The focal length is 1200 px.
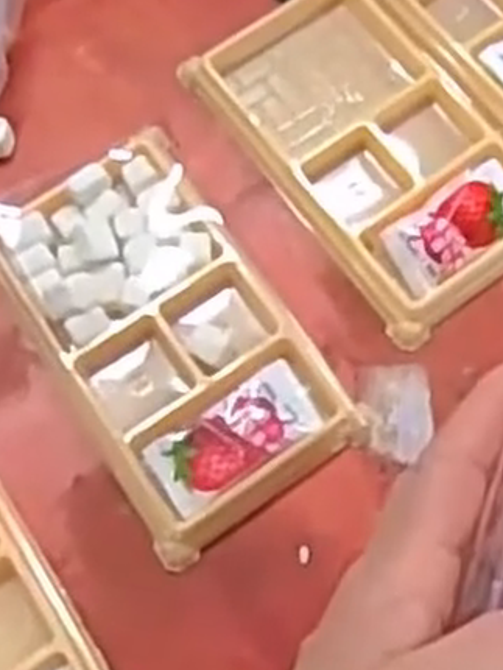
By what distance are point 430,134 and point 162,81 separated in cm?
10.4

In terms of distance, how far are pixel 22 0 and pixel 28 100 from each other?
39 millimetres

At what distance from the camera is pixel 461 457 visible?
1.009 feet

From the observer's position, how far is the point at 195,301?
0.413 metres

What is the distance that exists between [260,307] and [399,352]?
50 mm

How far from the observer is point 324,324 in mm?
418

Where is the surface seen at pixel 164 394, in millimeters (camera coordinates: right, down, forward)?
(-29, 19, 403)

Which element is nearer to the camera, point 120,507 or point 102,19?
point 120,507

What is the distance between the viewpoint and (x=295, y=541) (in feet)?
1.289

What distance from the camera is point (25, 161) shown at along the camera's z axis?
44.5 centimetres

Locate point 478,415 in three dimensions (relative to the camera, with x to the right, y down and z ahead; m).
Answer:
(0.059, 0.020, 0.314)

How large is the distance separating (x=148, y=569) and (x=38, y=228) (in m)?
0.123

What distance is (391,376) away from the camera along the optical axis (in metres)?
0.410

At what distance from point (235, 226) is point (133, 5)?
0.342 feet

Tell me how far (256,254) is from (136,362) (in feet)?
0.192

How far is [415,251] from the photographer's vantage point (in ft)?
1.348

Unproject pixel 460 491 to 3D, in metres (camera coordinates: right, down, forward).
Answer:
(0.052, 0.038, 0.303)

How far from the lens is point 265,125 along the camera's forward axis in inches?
17.54

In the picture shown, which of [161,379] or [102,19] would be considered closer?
[161,379]

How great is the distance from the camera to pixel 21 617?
1.251 ft
